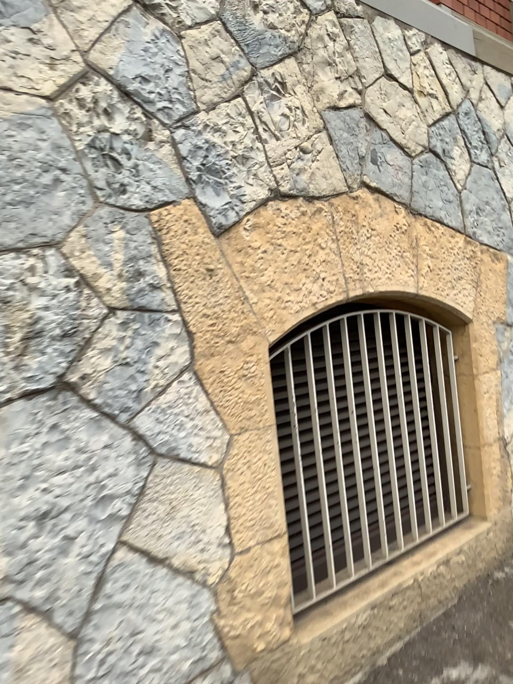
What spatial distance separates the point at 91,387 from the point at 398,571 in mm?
1578

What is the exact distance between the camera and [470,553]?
2600mm

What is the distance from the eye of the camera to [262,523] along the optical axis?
179 cm

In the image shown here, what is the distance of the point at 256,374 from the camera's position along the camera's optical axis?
1805mm

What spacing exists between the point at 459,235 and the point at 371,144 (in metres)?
0.70

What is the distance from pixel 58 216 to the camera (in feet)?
4.61

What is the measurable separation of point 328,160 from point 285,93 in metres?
0.28

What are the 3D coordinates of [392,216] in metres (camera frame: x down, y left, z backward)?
(-0.49, -0.58, -2.38)

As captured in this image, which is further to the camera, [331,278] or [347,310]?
[347,310]

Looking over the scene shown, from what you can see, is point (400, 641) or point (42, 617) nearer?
point (42, 617)

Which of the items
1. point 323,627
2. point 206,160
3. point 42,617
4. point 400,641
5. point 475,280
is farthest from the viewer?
point 475,280

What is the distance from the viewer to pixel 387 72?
2.40 meters

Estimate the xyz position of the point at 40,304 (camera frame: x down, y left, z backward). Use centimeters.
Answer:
(-7, 52, -137)

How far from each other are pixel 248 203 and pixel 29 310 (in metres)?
0.80

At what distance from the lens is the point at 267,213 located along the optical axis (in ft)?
6.22

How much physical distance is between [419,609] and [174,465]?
139 centimetres

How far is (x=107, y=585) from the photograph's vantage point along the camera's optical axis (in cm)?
142

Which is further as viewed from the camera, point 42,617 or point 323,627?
point 323,627

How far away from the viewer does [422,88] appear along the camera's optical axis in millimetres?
2580

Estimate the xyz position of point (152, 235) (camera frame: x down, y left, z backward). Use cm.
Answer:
(-28, 29, -158)

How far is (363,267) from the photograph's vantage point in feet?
7.25

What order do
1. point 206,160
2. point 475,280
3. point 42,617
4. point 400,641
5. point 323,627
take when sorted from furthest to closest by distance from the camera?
1. point 475,280
2. point 400,641
3. point 323,627
4. point 206,160
5. point 42,617

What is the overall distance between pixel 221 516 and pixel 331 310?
36.5 inches
